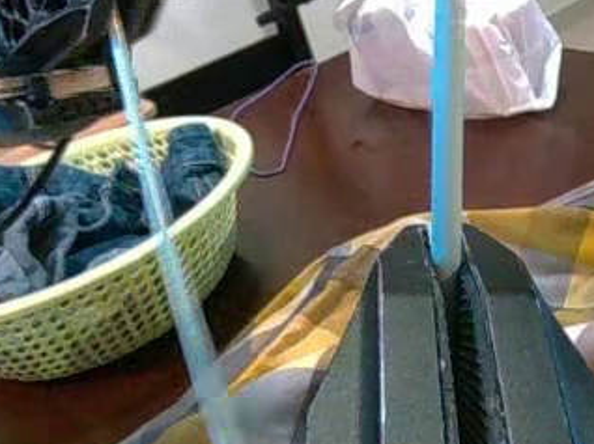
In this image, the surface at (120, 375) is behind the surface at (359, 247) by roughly 3.8 inches.
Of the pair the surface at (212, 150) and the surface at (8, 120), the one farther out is the surface at (212, 150).
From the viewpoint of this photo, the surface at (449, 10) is 3.5 inches away.
